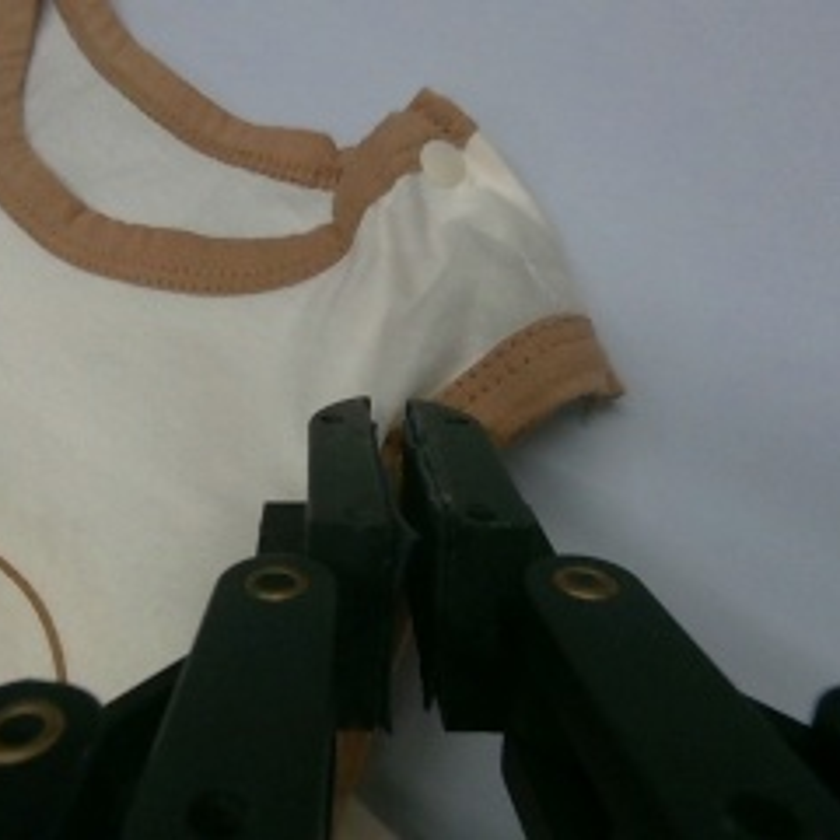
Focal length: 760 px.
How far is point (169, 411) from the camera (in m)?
0.112
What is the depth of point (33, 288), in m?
0.147
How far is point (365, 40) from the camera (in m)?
0.170
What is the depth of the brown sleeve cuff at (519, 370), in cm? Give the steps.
Actual size: about 1.2 cm
Edge pixels: (505, 340), (544, 423)
Apparent size = sqrt((544 - 505)^2 + (423 - 340)^2) = 92 px
Distance from the camera = focal length * actual size / apparent size = 760 * 1.2 / 92 = 9.9 cm
